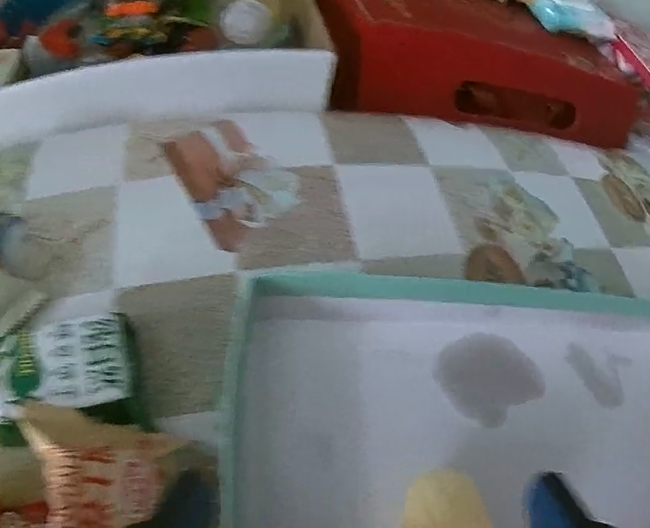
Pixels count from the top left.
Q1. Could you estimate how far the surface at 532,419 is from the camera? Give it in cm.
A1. It's about 19.3 cm away.

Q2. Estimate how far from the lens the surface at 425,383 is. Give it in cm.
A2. 19.8 cm from the camera.

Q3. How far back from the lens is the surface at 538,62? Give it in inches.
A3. Roughly 15.3 in.

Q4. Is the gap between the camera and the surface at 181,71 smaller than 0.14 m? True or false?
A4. False.

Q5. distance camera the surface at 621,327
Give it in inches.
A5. Its depth is about 9.0 in.

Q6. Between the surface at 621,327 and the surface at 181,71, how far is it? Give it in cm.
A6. I get 31.9 cm.

